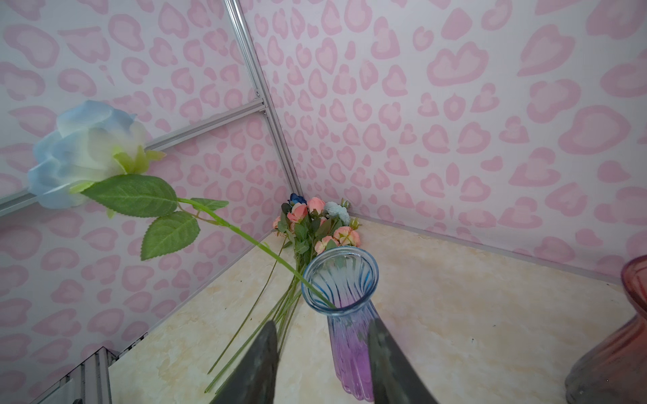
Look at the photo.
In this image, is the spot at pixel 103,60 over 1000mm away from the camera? No
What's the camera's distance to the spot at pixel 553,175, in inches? Approximately 16.0in
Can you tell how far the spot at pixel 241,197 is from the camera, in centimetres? Approximately 82.3cm
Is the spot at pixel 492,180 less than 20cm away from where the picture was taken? No
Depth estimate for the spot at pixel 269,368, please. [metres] Approximately 0.079m
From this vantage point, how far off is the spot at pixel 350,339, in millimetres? Approximately 293mm
